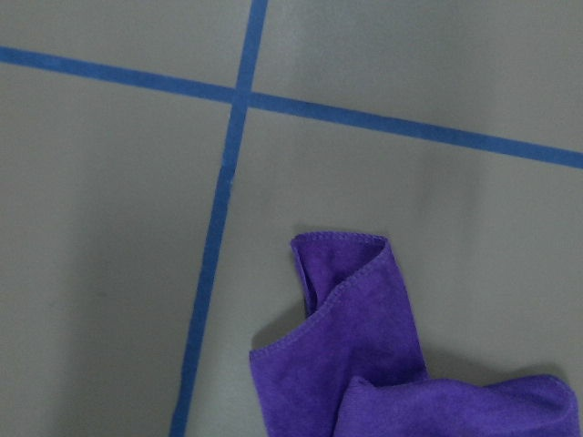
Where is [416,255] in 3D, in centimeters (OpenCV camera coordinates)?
(7.9, 2.4, 26.9)

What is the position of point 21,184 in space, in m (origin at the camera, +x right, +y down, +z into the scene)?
(-0.170, -0.021, 0.264)

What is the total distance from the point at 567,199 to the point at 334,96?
6.39 inches

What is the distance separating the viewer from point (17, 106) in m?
0.263

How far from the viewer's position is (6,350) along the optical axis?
0.267 metres

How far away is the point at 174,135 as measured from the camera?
0.264 meters

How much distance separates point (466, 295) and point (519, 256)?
4.2 cm

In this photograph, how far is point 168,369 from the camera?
26.9cm

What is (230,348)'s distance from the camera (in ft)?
0.884

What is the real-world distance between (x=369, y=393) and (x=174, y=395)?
124 millimetres

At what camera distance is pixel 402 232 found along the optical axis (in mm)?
268

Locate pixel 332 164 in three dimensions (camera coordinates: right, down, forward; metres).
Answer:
(0.025, -0.033, 0.266)

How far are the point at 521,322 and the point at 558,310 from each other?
0.083 ft

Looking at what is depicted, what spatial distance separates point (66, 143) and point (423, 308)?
0.815ft

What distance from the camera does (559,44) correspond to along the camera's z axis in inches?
10.43

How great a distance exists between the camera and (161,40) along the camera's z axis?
0.262 m

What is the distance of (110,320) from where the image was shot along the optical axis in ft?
0.877

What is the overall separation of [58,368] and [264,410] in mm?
134
